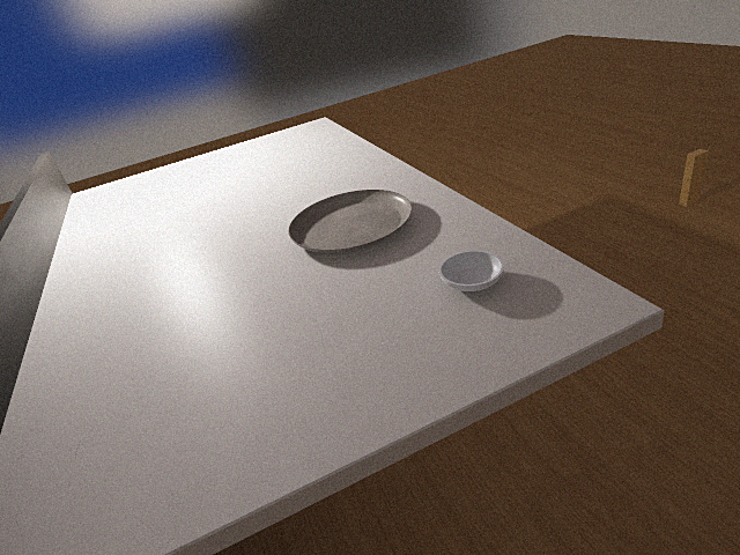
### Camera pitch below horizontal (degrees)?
33

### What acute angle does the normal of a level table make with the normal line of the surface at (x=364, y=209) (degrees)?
0

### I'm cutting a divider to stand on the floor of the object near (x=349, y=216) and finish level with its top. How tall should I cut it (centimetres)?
1.8

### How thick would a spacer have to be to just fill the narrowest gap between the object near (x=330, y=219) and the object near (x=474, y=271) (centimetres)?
13.0

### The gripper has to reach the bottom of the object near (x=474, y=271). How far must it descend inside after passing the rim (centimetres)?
1.9

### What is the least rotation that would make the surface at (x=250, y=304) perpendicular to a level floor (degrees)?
90

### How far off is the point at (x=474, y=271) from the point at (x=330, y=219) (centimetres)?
33.5

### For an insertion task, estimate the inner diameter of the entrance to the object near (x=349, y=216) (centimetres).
22.0

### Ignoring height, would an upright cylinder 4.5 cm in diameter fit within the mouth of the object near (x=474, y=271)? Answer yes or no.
yes

